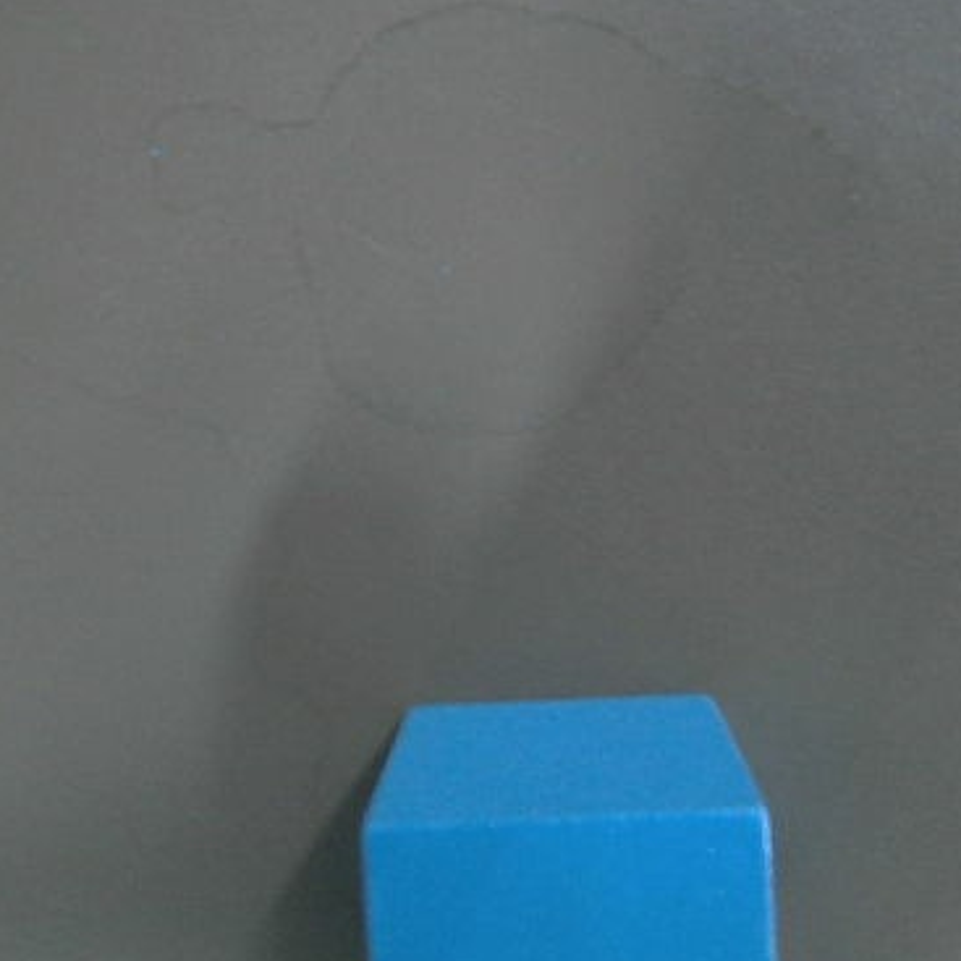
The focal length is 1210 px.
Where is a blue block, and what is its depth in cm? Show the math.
Location: (569, 899)
Edges: (365, 877), (771, 877)
Size in the image = 771 - 365 = 406 px
Physical size ~ 4.9 cm
Depth = focal length * physical size / size in the image = 1210 * 4.9 / 406 = 14.6 cm
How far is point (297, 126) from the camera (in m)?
0.19
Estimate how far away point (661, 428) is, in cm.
19.5
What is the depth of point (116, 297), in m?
0.19
